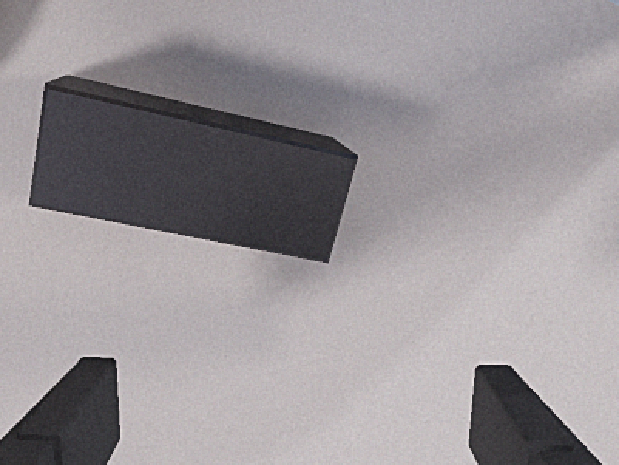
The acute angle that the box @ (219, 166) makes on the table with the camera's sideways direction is 15 deg.
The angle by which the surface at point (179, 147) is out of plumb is 90 deg.
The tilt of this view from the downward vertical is 20 deg.
